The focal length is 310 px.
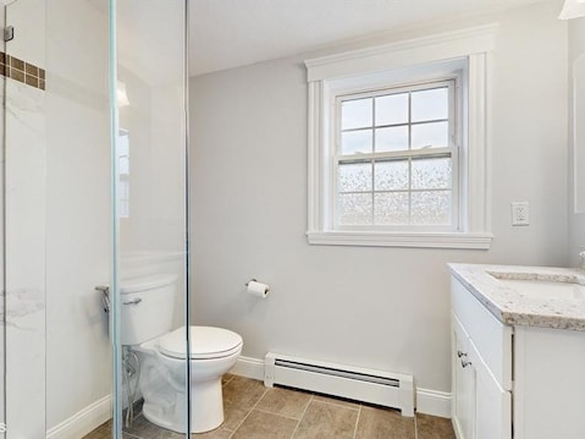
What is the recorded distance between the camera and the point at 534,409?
2.36 feet

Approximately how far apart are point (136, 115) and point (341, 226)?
1.28 meters

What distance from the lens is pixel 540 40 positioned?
1.49 metres

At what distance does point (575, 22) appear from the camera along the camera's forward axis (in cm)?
140

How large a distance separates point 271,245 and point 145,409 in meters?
1.08

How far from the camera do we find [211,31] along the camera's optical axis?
173 cm

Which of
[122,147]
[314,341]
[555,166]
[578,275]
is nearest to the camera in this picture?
[122,147]

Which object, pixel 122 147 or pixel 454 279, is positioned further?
pixel 454 279

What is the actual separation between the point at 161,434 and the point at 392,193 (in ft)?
5.32

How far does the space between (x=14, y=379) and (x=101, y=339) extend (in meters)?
0.34

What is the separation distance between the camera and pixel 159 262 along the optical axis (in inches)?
46.9

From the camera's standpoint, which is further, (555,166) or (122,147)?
(555,166)

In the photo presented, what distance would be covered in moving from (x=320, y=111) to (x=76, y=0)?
4.33 feet

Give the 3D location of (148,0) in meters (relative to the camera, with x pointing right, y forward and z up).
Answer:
(-0.51, 1.08, 0.77)

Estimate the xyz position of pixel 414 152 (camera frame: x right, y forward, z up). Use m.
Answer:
(0.72, 1.80, 0.40)

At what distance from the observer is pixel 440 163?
177 centimetres

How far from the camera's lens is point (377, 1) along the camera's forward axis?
1493mm

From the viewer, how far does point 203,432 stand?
4.92 feet

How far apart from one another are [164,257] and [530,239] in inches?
67.2

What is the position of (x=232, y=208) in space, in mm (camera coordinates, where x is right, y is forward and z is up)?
(-410, 2112, 76)

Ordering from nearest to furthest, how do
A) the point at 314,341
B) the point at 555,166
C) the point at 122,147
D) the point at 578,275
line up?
the point at 122,147, the point at 578,275, the point at 555,166, the point at 314,341

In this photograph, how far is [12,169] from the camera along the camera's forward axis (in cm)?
127

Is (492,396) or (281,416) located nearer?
(492,396)
